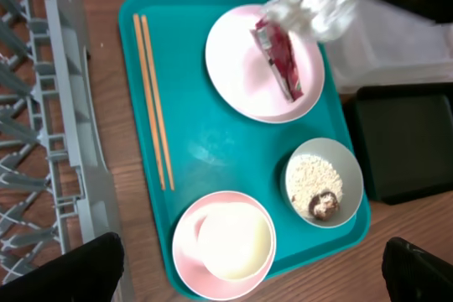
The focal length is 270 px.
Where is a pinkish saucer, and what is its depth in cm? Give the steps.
Location: (186, 257)
Opposite edges: (172, 245), (274, 245)
Apparent size = 274 - 172 = 102 px
Physical size ≈ 11.6 cm
Distance from the camera = focal length · physical size / apparent size = 270 · 11.6 / 102 = 30.7 cm
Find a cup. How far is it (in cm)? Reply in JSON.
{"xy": [232, 242], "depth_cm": 33.6}
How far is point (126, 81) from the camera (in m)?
0.356
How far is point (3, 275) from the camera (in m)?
0.275
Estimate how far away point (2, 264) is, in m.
0.268
